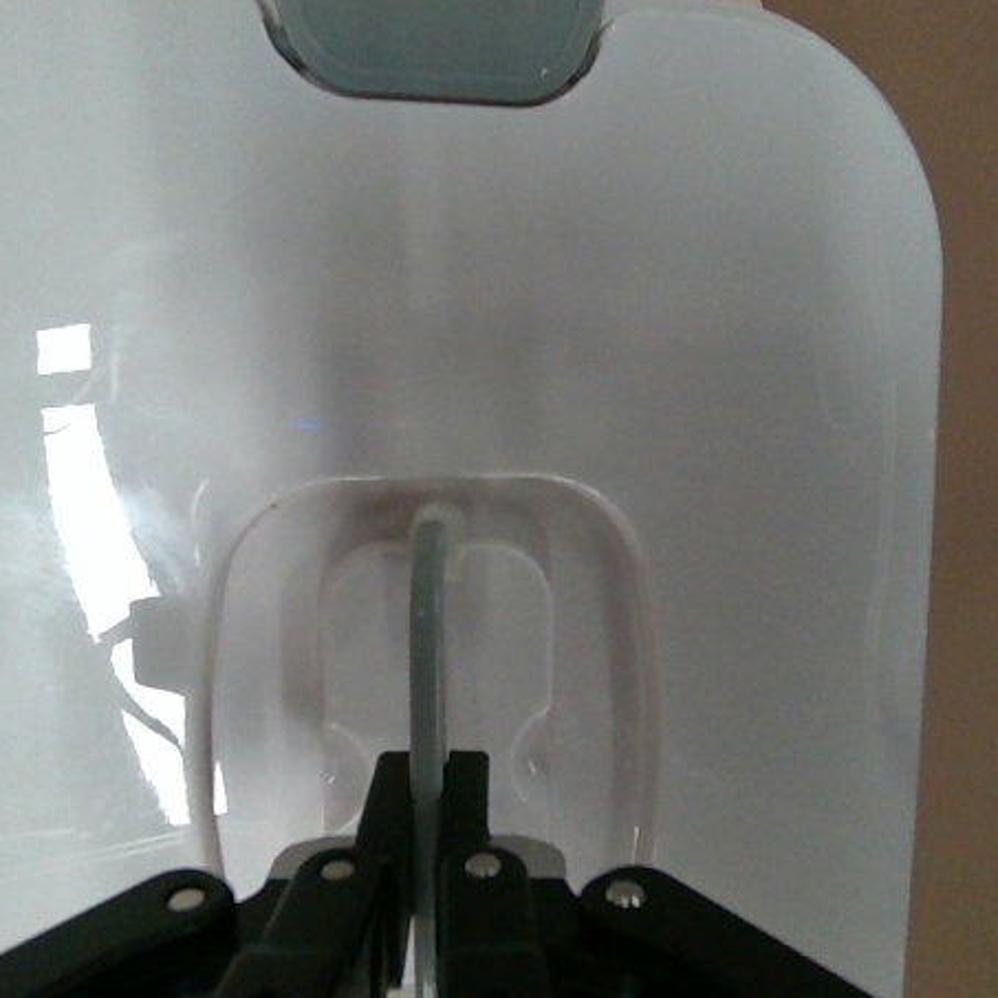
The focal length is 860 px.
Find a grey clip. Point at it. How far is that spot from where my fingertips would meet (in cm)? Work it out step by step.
Where the fingertips would meet: pixel (429, 803), depth ~ 16.4 cm
Grey clip: pixel (435, 20), depth ~ 17.2 cm
Forward = object depth - fingertip depth = 17.2 - 16.4 = 0.8 cm
Right of the fingertips ~ 0.1 cm
Down from the fingertips ~ -15.5 cm
Total distance = sqrt(forward**2 + right**2 + down**2) = sqrt(0.8**2 + 0.1**2 + (-15.5)**2) = 15.5 cm
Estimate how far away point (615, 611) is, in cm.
20.3
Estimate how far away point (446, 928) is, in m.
0.103
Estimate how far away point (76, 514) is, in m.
0.179
